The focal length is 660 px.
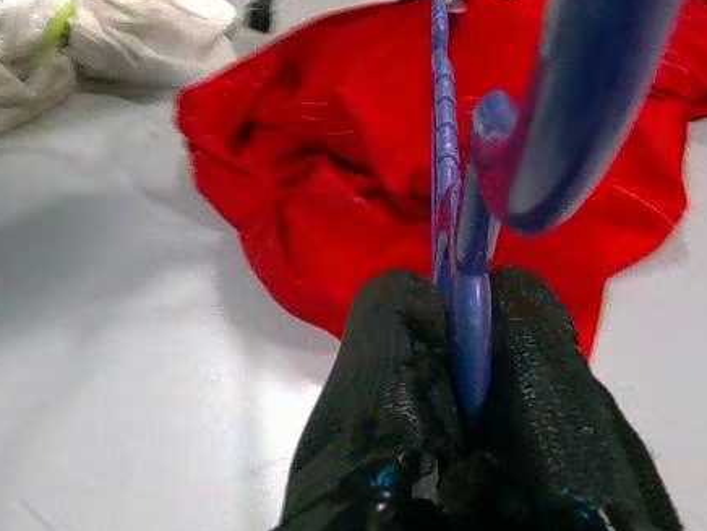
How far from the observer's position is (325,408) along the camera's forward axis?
66mm

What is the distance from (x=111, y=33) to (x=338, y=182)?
0.215 m

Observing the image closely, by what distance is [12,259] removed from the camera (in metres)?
0.308

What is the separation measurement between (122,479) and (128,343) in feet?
0.198

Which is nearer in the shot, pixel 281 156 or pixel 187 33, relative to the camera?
pixel 281 156

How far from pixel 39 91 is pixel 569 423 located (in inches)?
16.19

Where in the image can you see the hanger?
(453, 187)

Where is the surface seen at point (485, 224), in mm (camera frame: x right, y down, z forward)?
(15, -4, 72)

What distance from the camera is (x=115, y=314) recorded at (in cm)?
28.3

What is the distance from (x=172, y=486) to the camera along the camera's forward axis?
0.227 meters

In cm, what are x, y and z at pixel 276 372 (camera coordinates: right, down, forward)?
(-2.9, 4.1, 26.0)

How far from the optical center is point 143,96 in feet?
1.357

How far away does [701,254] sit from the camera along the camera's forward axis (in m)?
0.308

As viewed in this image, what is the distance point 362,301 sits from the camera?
81 mm

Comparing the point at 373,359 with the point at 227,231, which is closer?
the point at 373,359

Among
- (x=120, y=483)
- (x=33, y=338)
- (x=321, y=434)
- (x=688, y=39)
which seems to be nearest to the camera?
(x=321, y=434)

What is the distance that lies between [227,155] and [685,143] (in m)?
0.241

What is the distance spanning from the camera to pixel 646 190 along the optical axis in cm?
31.5
